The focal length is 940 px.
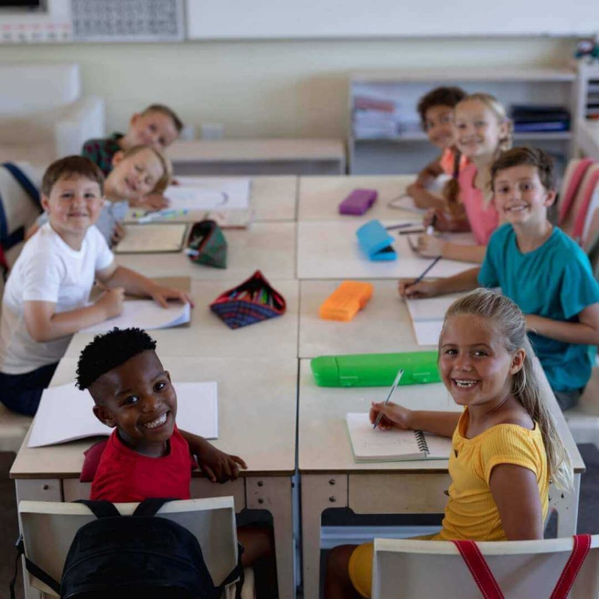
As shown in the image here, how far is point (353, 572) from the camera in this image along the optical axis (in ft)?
6.19

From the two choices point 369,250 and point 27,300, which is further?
point 369,250

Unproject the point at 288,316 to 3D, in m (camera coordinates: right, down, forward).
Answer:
(-0.03, 0.05, 2.56)

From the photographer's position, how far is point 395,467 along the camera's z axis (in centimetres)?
186

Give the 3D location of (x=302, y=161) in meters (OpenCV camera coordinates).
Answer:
(0.01, -0.76, 5.20)

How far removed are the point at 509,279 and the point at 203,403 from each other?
945 mm

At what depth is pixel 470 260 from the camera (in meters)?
2.92

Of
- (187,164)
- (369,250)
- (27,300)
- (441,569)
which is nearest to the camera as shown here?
(441,569)

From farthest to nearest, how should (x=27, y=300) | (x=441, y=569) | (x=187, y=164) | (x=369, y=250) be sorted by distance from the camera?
1. (x=187, y=164)
2. (x=369, y=250)
3. (x=27, y=300)
4. (x=441, y=569)

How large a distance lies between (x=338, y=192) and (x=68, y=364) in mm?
1690

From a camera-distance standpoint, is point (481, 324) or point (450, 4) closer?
point (481, 324)

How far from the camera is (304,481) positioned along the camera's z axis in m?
1.87

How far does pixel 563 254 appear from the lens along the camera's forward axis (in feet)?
7.75

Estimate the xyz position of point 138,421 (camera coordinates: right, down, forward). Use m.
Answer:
(-0.30, 0.23, 1.75)

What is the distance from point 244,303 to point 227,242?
690 mm

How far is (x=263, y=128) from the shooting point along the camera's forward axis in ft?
18.5

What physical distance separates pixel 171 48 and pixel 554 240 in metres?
3.63

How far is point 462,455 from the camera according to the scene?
5.65 feet

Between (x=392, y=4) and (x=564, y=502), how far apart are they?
397cm

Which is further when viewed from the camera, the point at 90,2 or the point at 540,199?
the point at 90,2

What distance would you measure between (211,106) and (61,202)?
322 cm

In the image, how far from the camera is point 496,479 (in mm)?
1612

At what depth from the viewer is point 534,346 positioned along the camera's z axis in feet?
8.07
